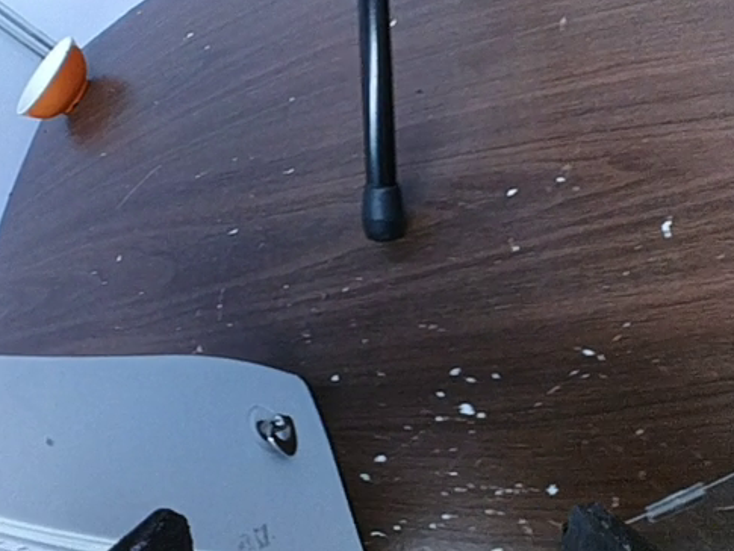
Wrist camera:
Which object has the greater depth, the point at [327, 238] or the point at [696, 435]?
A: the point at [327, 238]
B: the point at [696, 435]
A

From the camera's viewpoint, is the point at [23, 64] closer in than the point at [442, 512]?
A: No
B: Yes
A

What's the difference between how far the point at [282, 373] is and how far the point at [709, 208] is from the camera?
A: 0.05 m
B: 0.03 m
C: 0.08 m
A

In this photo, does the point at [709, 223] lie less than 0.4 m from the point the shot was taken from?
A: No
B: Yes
B

